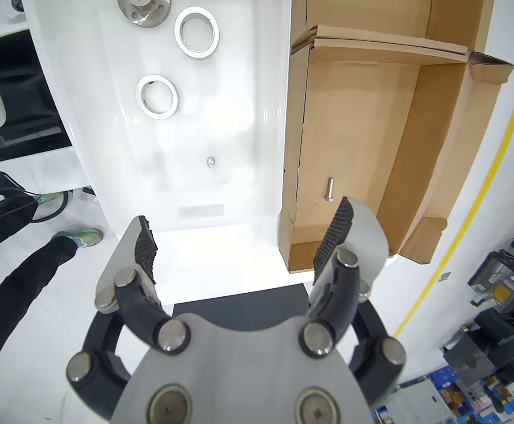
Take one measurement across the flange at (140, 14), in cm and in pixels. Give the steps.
True size ≈ 4.7 cm
Edges: (123, 14), (168, 14)
Size in the image = 168 − 123 = 45 px
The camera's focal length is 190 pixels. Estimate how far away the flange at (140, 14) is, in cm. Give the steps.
Distance from the camera = focal length × true size / size in the image = 190 × 4.7 / 45 = 19.8 cm
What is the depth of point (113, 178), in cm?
27.7
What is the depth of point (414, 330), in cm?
232.9
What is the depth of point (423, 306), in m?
2.025
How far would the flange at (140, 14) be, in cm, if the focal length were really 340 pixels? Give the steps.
Distance from the camera = focal length × true size / size in the image = 340 × 4.7 / 45 = 35.5 cm
